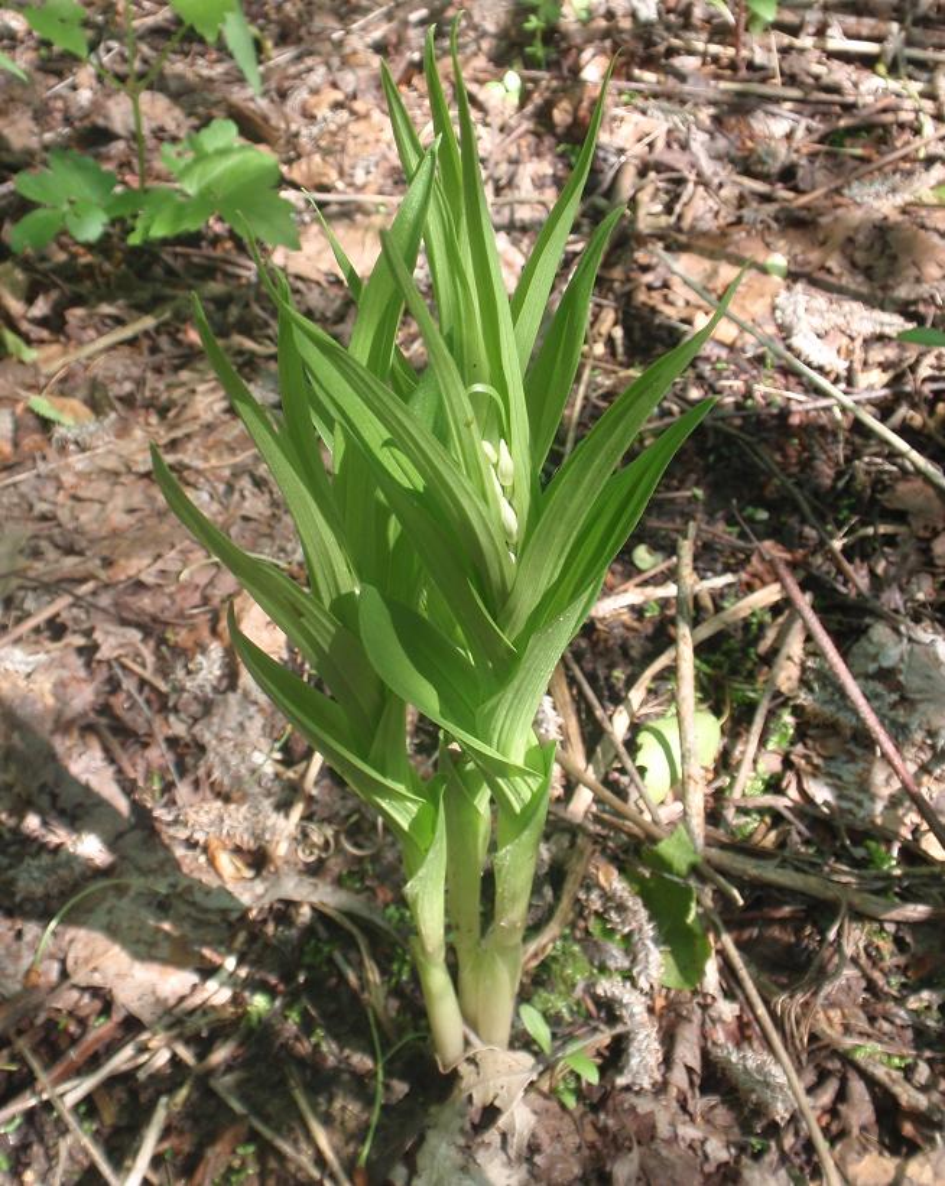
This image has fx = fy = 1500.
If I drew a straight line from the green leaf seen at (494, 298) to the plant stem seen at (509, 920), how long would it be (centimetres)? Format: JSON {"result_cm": 17.6}
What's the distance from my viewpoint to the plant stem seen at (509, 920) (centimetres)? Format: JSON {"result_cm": 41.3}
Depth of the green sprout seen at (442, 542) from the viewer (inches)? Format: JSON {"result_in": 13.0}
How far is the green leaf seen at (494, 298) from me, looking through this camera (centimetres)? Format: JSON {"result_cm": 33.0}
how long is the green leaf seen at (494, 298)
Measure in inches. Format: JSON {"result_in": 4.3}
